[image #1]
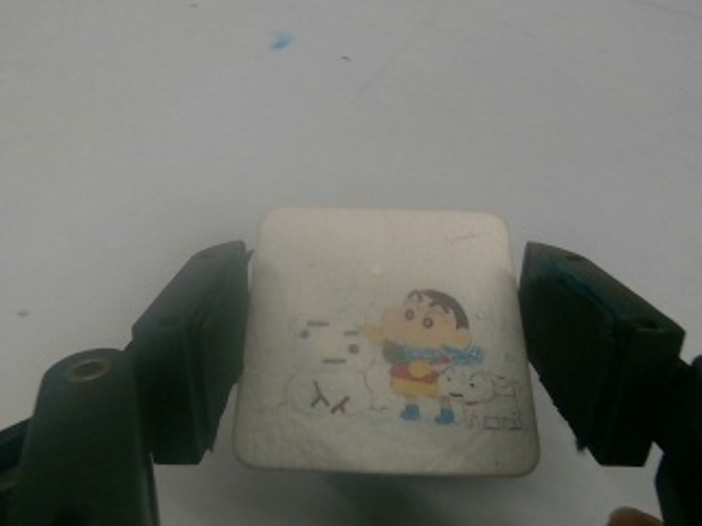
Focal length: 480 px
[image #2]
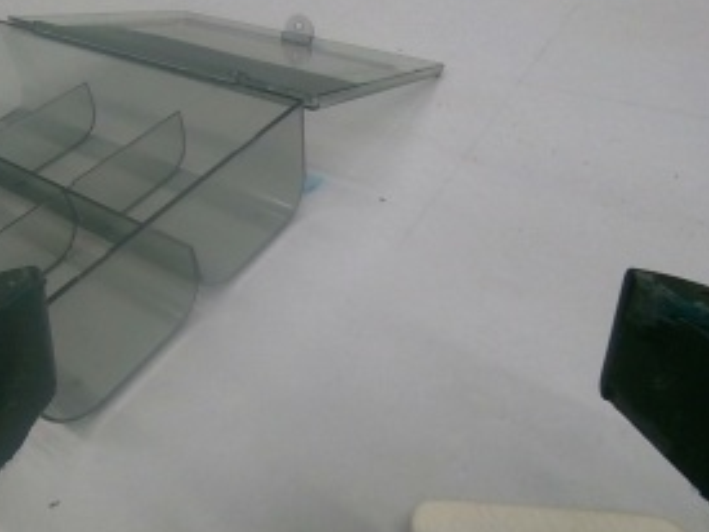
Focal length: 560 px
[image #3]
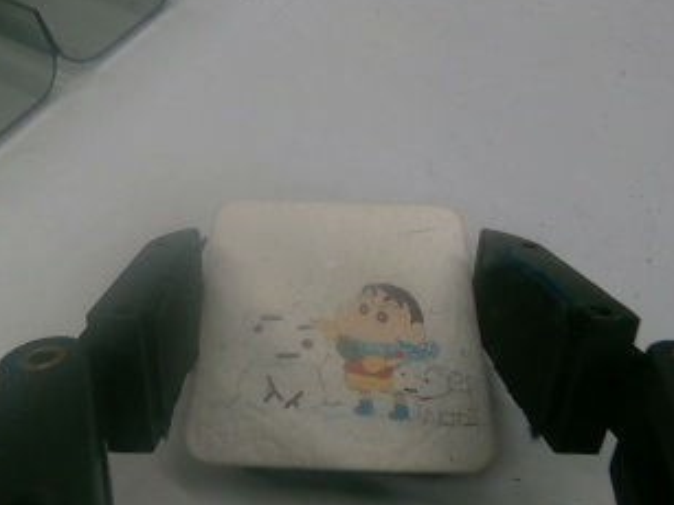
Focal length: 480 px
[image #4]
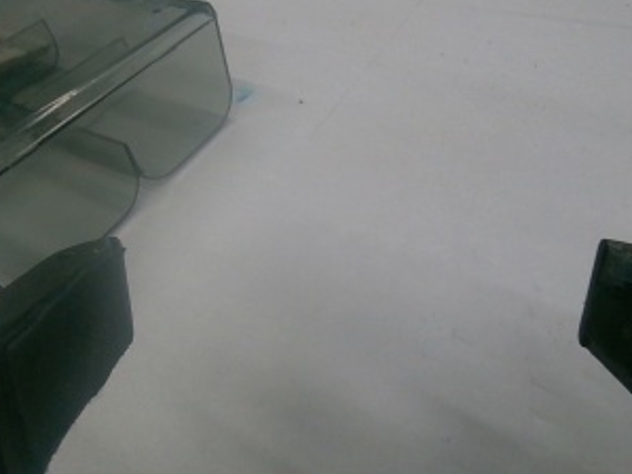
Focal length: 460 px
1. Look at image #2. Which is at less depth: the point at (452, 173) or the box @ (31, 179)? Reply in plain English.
The box @ (31, 179), by the look of it.
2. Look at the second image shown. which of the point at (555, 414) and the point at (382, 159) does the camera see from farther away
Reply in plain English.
The point at (382, 159) is further away.
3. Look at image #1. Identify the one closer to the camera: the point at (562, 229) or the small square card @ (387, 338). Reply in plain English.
The small square card @ (387, 338), by the look of it.
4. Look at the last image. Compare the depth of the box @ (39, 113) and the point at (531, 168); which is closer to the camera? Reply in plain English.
That would be the box @ (39, 113).
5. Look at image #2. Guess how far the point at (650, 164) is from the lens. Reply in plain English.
Estimated at 24.0cm.
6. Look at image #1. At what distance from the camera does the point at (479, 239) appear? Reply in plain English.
The point at (479, 239) sits about 9.5cm away.
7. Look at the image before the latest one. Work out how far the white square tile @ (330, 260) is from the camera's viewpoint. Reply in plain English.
9.3cm.
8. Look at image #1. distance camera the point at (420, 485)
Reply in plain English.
It's about 11.2cm away.
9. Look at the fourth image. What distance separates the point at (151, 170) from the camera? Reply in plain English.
The point at (151, 170) sits about 18.3cm away.
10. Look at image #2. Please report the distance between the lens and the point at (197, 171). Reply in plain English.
The point at (197, 171) sits about 23.3cm away.
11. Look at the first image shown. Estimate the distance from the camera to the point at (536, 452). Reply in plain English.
It's 7.7cm away.
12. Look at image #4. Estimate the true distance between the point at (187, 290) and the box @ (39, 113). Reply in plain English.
About 7.0cm.
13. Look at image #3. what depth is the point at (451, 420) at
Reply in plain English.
About 8.1cm.
